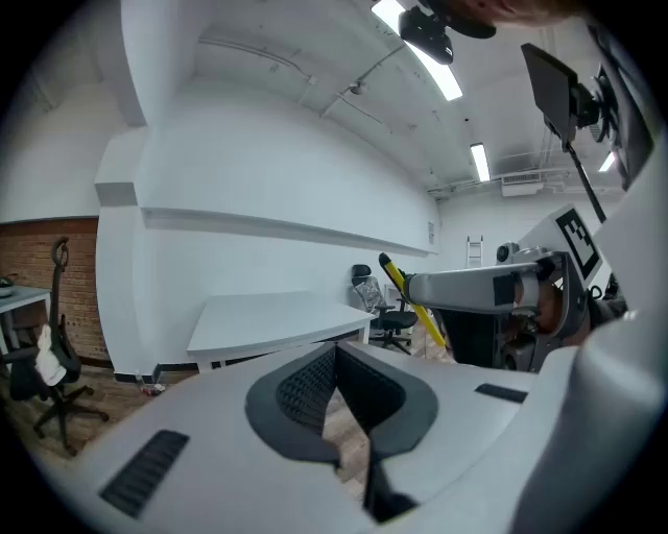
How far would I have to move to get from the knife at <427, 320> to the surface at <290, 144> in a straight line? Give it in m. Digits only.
1.91
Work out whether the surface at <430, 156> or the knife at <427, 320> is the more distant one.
surface at <430, 156>
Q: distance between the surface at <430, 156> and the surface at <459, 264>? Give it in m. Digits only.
2.59
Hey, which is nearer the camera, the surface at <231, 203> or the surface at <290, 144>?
surface at <231, 203>
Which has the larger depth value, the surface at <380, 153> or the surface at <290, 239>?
surface at <380, 153>
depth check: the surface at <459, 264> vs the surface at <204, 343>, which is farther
surface at <459, 264>
